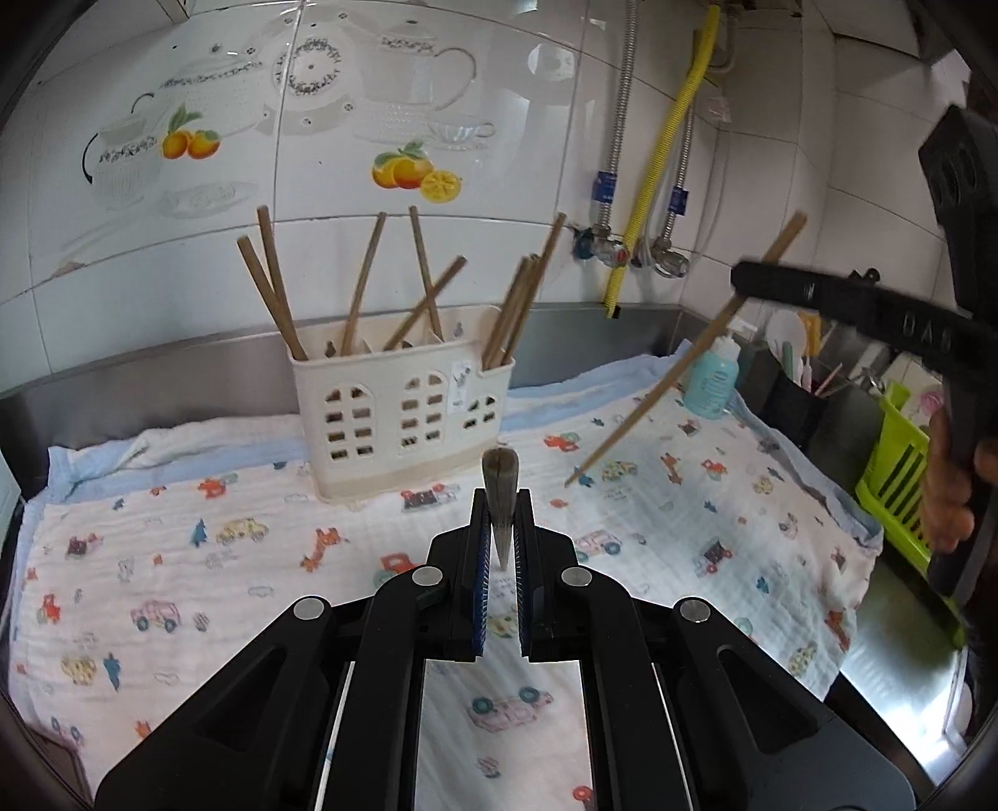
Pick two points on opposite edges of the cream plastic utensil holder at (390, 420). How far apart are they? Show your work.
True size: about 15.4 cm
Edges: (394, 314), (422, 480)
Size in pixels = sqrt((422 - 394)^2 + (480 - 314)^2) = 168 px
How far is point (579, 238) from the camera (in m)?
0.471
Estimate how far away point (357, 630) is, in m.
0.065
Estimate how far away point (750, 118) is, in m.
0.411
